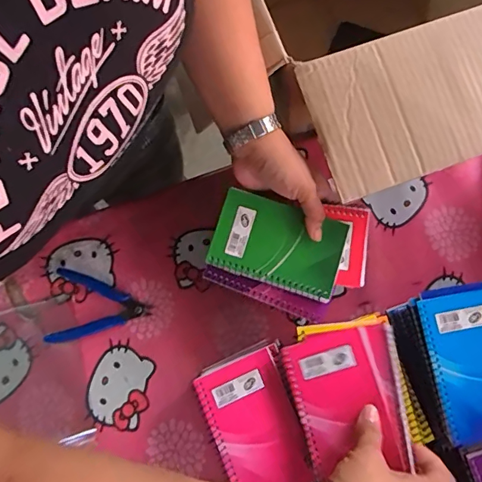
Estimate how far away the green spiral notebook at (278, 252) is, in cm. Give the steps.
Endpoints: (216, 224), (339, 264)
Physical span ≈ 13.2 cm
Span in pixels = √((339 - 216)² + (264 - 224)²) = 129 px
Focal length ≈ 460 px
Distance from the camera = focal length · physical span / span in pixels = 460 · 13.2 / 129 = 47.1 cm
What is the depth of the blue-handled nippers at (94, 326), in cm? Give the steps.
Endpoints: (43, 339), (150, 308)
Physical span ≈ 13.2 cm
Span in pixels = √((150 - 43)² + (339 - 308)²) = 111 px
Distance from the camera = focal length · physical span / span in pixels = 460 · 13.2 / 111 = 54.7 cm
